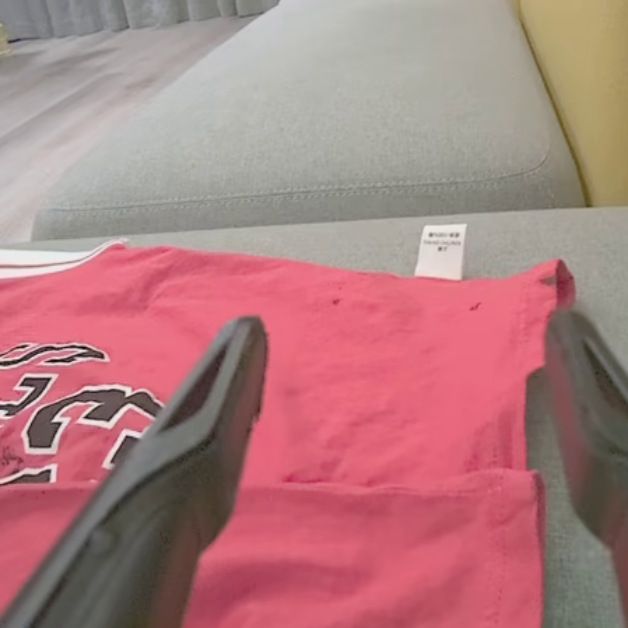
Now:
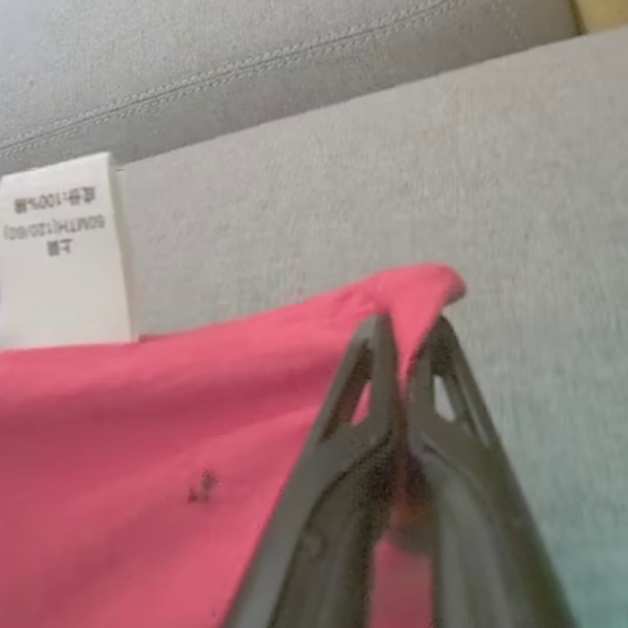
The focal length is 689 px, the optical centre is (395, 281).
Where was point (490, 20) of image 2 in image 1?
[536, 195]
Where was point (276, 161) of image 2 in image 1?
[422, 230]
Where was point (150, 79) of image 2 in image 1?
[289, 181]
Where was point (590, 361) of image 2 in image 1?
[624, 326]
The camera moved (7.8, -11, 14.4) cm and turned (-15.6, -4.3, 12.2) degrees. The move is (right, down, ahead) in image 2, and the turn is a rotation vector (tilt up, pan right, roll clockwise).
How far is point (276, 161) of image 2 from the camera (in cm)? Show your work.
Same point in image 1: (422, 230)
Lens distortion: small
Without the rotation = (422, 230) rotated by (15.6, 4.3, -12.2) degrees = (444, 22)
Parallax in x = 444 - 276 = 168 px
Pixels from centre = 444 - 395 = 49 px
Depth = (focal length · move right - pixels from centre · move ahead) / parallax = (689 · 7.8 - 49 · 14.4) / 168 = (5374.2 - 705.6) / 168 = 4668.6 / 168 = 27.8 cm
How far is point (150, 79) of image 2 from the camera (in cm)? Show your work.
Same point in image 1: (289, 181)
Lens distortion: small
Without the rotation = (289, 181) rotated by (15.6, 4.3, -12.2) degrees = (295, 2)
Parallax in x = 295 - 150 = 145 px
Pixels from centre = 295 - 395 = -100 px
Depth = (focal length · move right - pixels from centre · move ahead) / parallax = (689 · 7.8 - (-100) · 14.4) / 145 = (5374.2 - (-1440)) / 145 = 6814.2 / 145 = 47.0 cm
